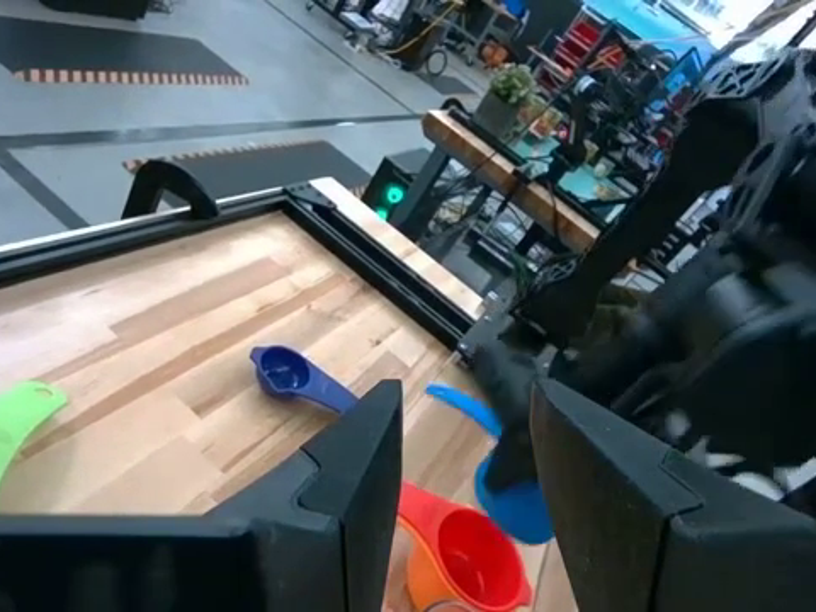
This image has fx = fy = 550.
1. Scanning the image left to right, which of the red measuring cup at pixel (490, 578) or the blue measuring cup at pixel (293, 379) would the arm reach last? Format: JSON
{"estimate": "the red measuring cup"}
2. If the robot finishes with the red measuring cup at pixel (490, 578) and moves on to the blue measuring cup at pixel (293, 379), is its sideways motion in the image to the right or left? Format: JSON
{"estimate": "left"}
